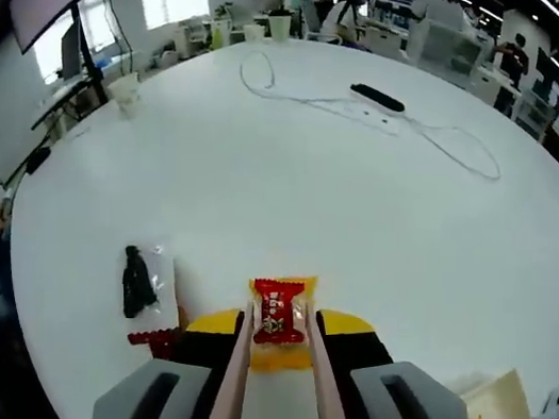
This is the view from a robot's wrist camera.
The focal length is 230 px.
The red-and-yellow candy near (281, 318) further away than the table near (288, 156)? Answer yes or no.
No.
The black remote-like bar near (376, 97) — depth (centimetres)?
About 35.8 cm from the camera.
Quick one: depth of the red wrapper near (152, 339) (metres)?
Around 0.111 m.
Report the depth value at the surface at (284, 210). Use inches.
That's 8.5 in.
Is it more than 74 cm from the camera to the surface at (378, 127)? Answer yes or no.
No.
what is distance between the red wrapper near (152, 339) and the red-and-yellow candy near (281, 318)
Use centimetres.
approx 8.6 cm
